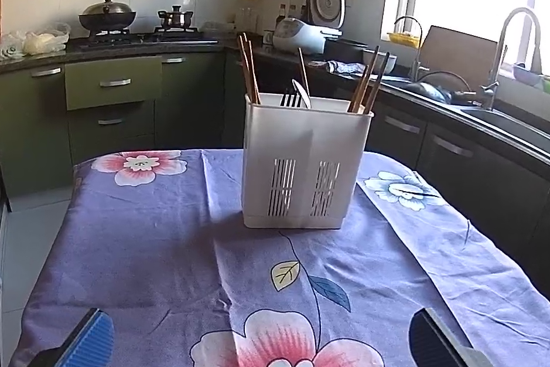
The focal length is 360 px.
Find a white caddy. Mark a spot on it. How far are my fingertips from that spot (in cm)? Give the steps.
Where the fingertips would meet: at (260, 306), depth ≈ 13.1 cm
White caddy: at (303, 166), depth ≈ 41.2 cm
Ahead = object depth − fingertip depth = 41.2 − 13.1 = 28.1 cm
Right of the fingertips ≈ 4.9 cm
Down from the fingertips ≈ -8.8 cm
Total distance = √(ahead² + right² + down²) = √(28.1² + 4.9² + (-8.8)²) = 29.9 cm
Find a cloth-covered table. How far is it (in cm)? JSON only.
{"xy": [159, 263], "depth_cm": 37.6}
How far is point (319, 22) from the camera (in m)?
1.742
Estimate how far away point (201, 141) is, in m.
2.055
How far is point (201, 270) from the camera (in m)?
0.374
